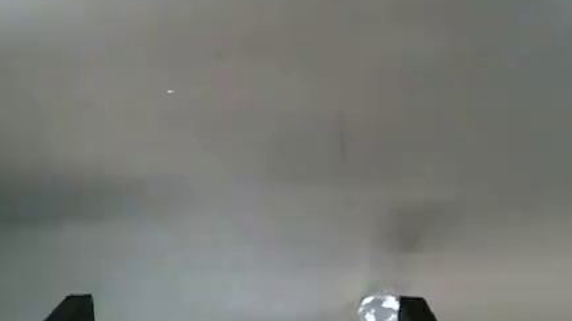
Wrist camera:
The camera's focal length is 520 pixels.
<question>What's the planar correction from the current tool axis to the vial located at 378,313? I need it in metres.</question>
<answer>0.075 m right, 0.094 m down</answer>
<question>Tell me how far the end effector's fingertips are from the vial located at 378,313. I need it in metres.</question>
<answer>approx. 0.222 m</answer>
